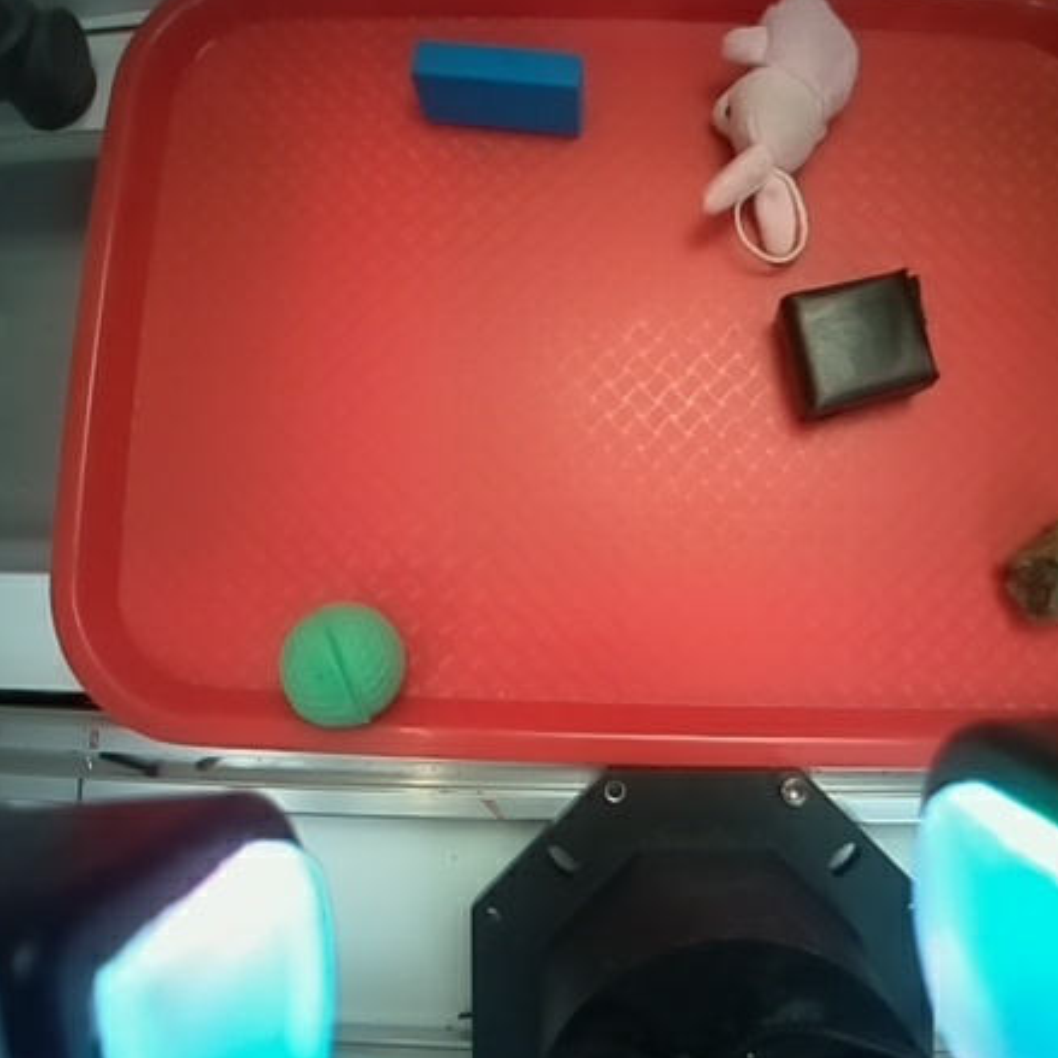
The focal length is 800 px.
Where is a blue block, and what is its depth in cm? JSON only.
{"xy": [500, 85], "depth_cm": 27.8}
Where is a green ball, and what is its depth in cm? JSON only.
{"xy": [343, 659], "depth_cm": 24.9}
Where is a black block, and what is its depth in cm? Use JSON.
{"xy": [861, 343], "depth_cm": 27.5}
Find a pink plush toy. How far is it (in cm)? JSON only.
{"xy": [774, 80], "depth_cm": 27.9}
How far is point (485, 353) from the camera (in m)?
0.29
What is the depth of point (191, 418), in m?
0.29
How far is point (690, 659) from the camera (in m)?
0.28
